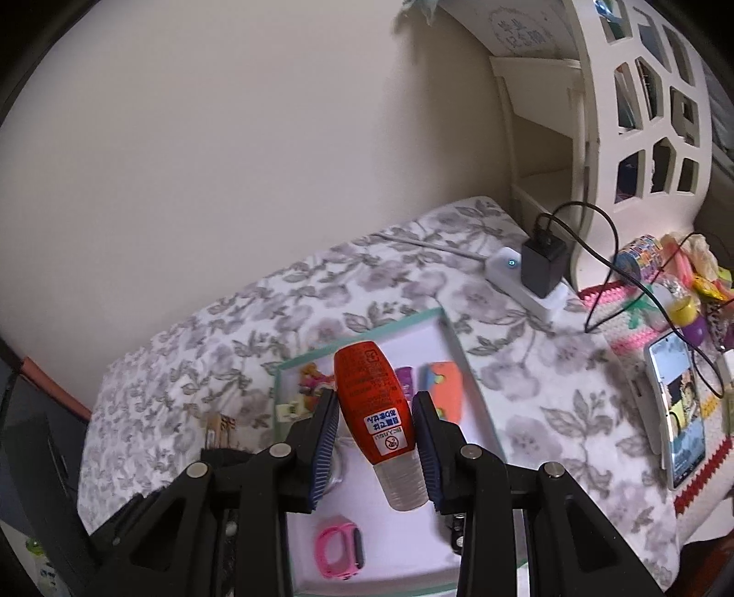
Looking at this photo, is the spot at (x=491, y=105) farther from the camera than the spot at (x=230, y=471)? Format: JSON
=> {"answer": true}
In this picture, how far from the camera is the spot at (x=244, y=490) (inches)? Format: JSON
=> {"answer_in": 2.4}
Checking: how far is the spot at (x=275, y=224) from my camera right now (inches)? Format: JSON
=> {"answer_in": 19.9}
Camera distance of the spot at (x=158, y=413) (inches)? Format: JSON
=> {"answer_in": 17.1}
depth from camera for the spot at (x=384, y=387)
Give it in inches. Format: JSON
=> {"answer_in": 4.5}
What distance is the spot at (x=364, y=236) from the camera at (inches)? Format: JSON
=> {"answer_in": 20.6}
